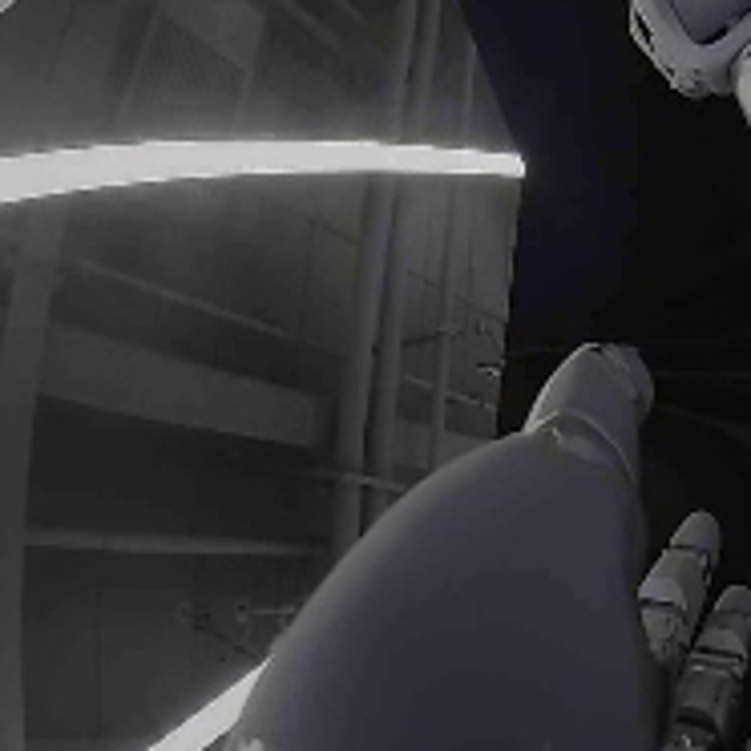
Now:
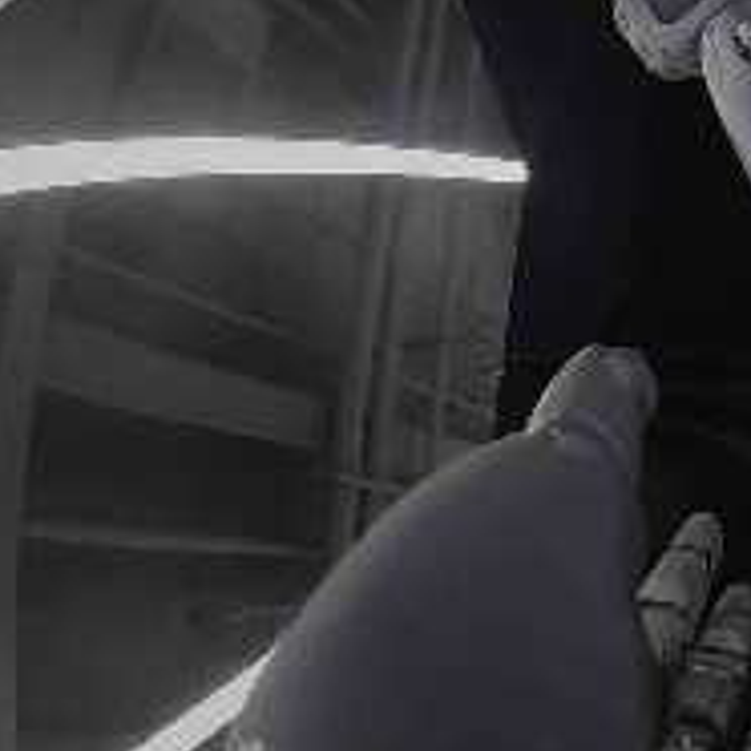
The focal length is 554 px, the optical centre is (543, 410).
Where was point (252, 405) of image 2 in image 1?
[253, 406]
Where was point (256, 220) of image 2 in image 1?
[254, 221]
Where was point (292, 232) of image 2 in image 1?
[291, 232]
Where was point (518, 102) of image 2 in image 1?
[516, 99]
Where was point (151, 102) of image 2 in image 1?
[147, 107]
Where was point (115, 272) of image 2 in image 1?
[114, 277]
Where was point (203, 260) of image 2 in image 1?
[202, 262]
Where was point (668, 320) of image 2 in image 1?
[668, 311]
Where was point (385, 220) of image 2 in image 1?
[383, 217]
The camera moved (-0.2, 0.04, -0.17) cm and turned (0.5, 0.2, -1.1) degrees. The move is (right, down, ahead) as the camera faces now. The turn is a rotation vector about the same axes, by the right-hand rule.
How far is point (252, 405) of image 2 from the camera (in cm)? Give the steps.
Match in image 1: (253, 406)
Lens distortion: too large to triangulate
Depth by eye ≈ 195.9 cm
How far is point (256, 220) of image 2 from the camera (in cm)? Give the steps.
Match in image 1: (254, 221)
Lens distortion: too large to triangulate
Depth by eye ≈ 222.6 cm
